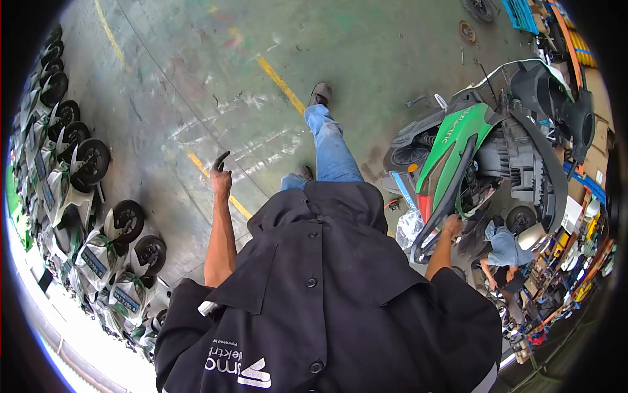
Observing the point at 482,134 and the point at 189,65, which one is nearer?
the point at 482,134

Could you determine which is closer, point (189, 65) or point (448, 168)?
point (448, 168)

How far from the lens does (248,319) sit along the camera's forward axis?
0.610 feet

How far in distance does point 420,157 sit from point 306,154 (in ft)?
2.410

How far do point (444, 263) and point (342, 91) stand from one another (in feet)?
3.786

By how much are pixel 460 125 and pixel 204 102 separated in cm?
149.4

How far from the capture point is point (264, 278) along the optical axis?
23.6 cm

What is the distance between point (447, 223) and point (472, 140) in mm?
350

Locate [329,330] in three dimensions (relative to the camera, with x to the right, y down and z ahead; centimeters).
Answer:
(1.5, 13.2, 16.5)

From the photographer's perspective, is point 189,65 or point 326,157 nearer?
point 326,157

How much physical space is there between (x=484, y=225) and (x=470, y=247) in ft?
0.885

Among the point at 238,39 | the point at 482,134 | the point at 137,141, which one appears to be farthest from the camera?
the point at 137,141

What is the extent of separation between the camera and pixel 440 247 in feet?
1.612

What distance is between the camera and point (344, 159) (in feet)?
2.183

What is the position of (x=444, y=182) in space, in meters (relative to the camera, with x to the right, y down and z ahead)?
(0.471, -0.047, 0.626)

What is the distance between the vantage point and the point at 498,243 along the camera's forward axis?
1365 millimetres

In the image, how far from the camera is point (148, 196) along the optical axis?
1404 millimetres

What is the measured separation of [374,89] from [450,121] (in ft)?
2.106

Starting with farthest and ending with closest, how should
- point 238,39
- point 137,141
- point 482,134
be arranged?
point 137,141 > point 238,39 > point 482,134

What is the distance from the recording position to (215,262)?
38.1 cm

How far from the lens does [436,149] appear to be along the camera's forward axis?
0.719 metres

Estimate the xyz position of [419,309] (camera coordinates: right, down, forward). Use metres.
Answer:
(0.116, 0.126, 0.175)

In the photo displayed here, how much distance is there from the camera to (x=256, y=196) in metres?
1.454
